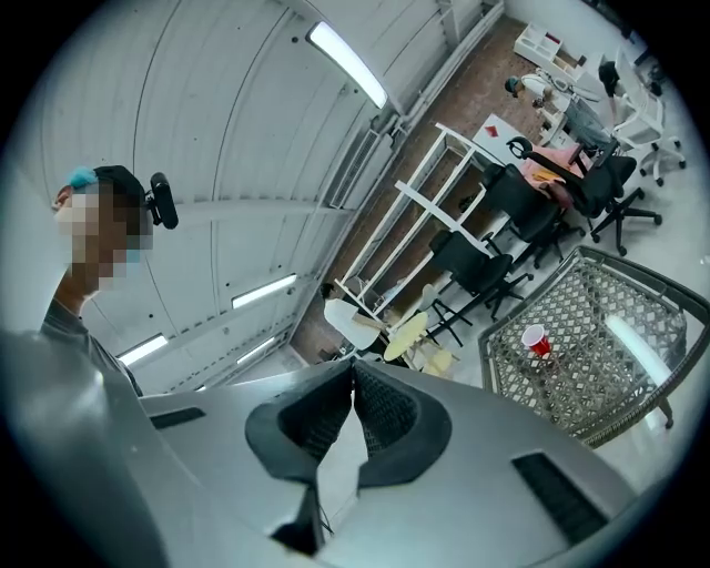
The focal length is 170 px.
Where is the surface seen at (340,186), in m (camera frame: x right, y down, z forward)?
(-0.222, -1.292, 2.161)

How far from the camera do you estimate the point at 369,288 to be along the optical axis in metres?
3.007

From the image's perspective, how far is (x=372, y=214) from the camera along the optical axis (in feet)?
9.288

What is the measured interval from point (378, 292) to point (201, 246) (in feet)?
9.278

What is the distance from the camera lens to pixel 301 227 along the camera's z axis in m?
2.503

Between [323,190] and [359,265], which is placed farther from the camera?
[359,265]

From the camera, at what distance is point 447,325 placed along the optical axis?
1.739 metres

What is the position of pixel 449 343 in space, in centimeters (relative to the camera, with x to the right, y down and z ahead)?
(117.4, 79.5, 187.8)

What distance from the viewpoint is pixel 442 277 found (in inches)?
91.33

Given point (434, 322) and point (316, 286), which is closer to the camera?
point (434, 322)

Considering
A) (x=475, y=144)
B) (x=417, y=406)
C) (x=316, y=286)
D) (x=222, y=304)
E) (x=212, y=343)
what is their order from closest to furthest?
(x=417, y=406)
(x=475, y=144)
(x=222, y=304)
(x=212, y=343)
(x=316, y=286)

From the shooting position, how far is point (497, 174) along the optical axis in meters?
1.289

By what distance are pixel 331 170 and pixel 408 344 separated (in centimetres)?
222.6

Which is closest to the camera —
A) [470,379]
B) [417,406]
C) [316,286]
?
[417,406]

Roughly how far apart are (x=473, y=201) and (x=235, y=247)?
288.4 centimetres

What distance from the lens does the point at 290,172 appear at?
162.4 centimetres

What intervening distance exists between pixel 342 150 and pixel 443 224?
1.739 metres

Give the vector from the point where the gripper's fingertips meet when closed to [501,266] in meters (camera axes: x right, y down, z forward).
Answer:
(1.322, -0.171, 1.131)

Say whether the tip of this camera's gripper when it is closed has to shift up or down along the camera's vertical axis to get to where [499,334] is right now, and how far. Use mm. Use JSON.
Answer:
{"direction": "down", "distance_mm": 165}

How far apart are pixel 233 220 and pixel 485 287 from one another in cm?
255.8

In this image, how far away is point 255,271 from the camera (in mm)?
2333

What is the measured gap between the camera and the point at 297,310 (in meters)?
4.738

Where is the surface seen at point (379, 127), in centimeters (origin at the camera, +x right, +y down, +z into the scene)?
(34.6, -221.1, 192.6)

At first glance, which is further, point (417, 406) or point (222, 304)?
point (222, 304)

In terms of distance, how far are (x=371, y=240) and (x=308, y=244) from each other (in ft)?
4.003

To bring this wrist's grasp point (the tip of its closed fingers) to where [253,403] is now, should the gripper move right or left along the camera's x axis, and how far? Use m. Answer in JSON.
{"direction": "left", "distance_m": 0.038}

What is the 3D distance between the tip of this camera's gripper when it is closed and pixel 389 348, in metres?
1.571
